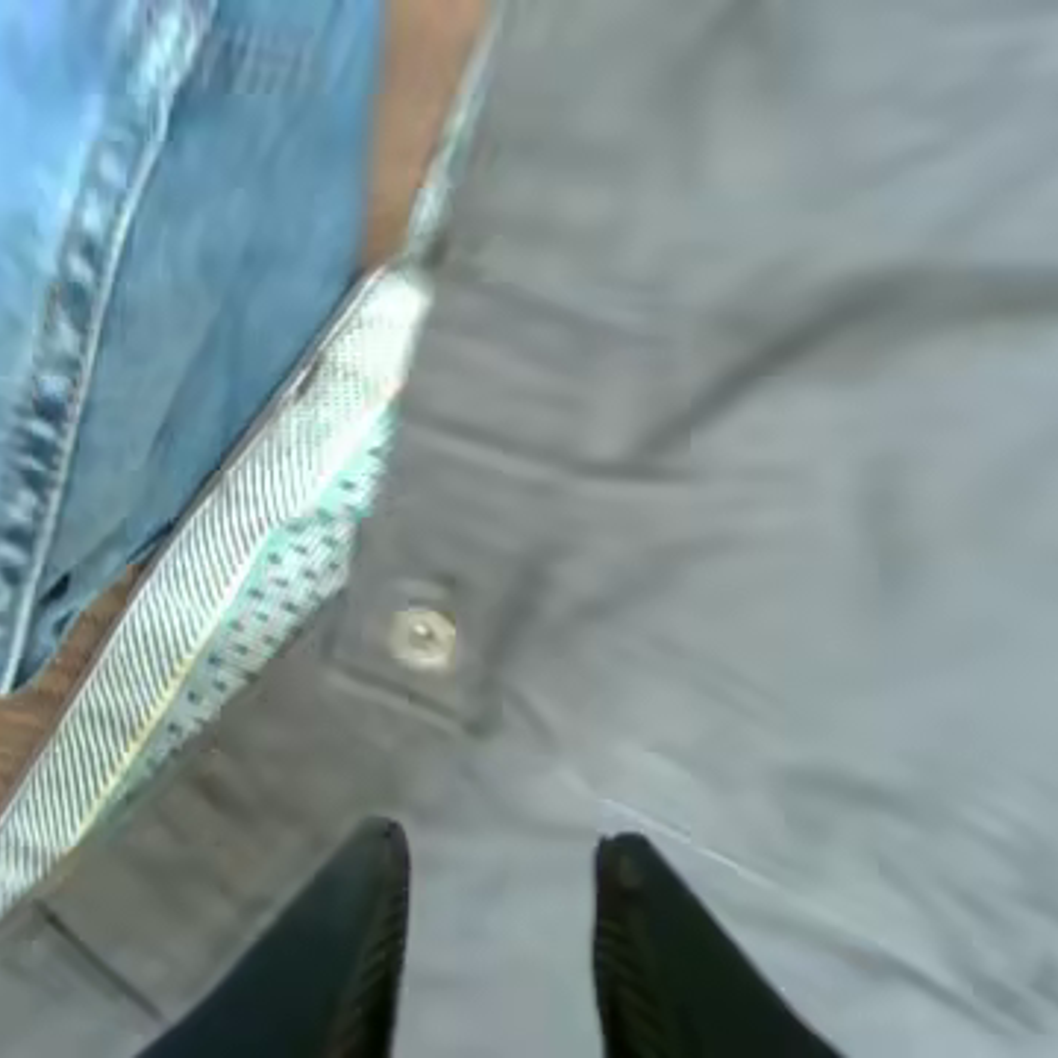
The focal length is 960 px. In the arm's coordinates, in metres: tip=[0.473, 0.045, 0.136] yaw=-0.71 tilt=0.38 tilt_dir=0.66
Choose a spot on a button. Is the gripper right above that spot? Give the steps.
Button: at (421, 630)
Spot straight below the gripper: (456, 614)
Error right in the image ≈ -0.010 m
Error up in the image ≈ -0.004 m
Image right, in the arm's axes = (cos(yaw), sin(yaw)) = (cos(-0.71), sin(-0.71)) = (0.758, -0.652)
Image up, in the arm's axes = (-sin(yaw), cos(yaw)) = (0.652, 0.758)
Move = error right · image right + error up · image up = -0.010 · (0.758, -0.652) + (-0.004) · (0.652, 0.758) = (-0.010, 0.003) m
Target = tip + move = (0.473, 0.045) + (-0.010, 0.003) = (0.463, 0.048) m
Distance to move = √((-0.010)² + 0.003²) = 0.010 m
Lined up (within 0.02 m)? 0.010 < 0.02, so yes
